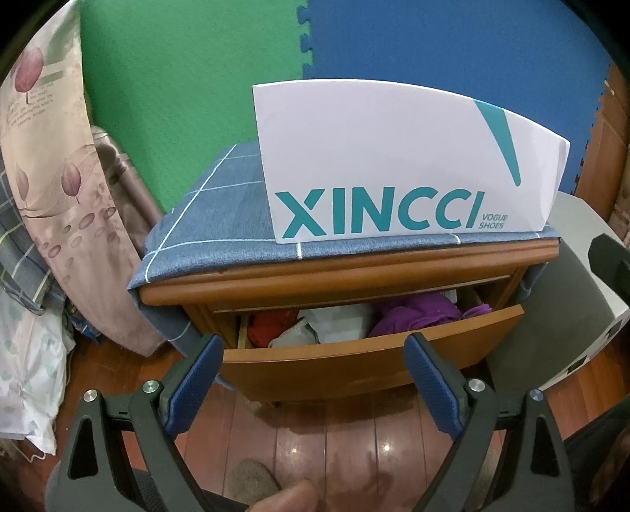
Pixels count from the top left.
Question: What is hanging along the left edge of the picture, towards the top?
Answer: It is a pale pinkish fabric, like a curtain, with a pattern of tulip-like flowers.

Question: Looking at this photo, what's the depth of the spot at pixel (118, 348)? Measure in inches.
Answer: 24.5

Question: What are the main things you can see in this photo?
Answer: Shoe box, nightstand, cloths, curtain, foam mats, gripper

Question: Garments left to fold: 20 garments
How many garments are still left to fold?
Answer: There are 20 garments left to fold.

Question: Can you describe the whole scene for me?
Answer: A white box with teal lettering stands on a wooden cabinet covered by a blue cloth with white lines, and the drawer below is open with fabric items inside. Green and blue foam mats are behind it, and the floor is reddish-brown wood. Two dark gripper fingers with blue pads reach in from the bottom of the view.

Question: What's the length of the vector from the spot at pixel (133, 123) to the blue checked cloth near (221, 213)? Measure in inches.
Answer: 27.2

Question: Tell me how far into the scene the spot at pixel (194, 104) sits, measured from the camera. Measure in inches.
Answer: 20.0

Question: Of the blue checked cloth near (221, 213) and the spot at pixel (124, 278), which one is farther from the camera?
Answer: spot at pixel (124, 278)

